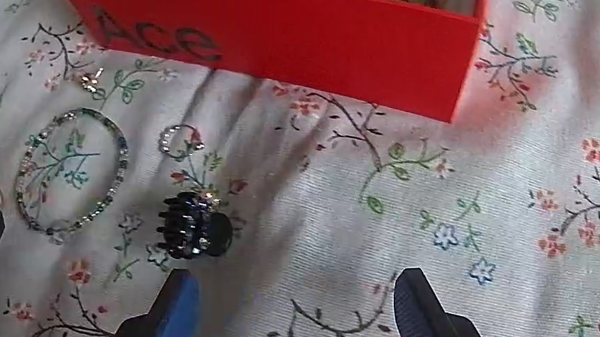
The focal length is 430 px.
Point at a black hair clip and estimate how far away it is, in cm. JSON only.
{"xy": [194, 228], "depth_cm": 14.4}
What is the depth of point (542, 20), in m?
0.181
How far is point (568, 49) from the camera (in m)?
0.171
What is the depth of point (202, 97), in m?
0.182
